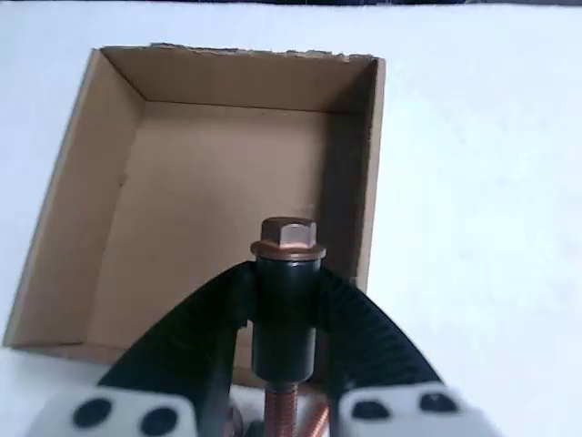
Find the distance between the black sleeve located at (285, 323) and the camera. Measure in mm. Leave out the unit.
129
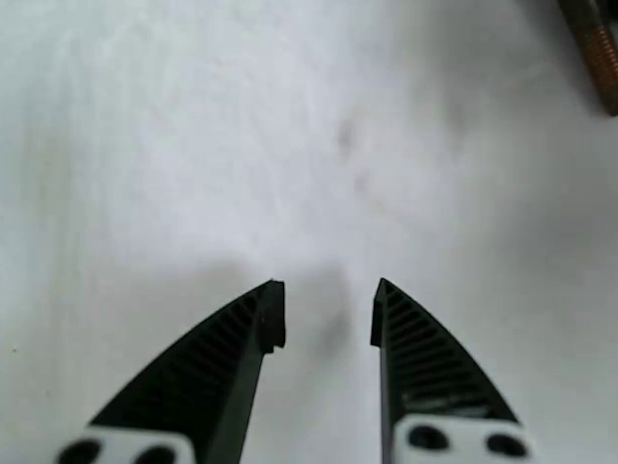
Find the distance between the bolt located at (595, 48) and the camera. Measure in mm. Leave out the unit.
145
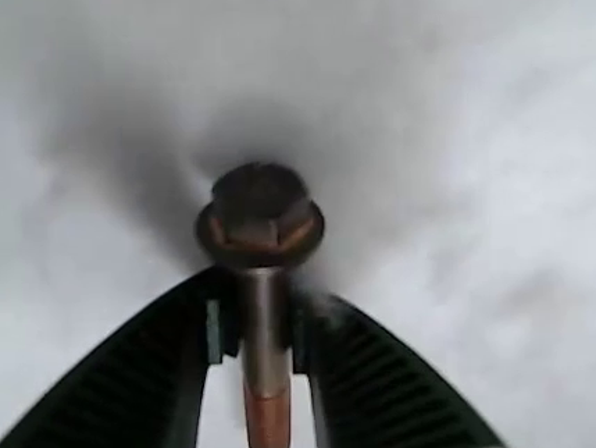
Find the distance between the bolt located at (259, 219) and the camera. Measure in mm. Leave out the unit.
114
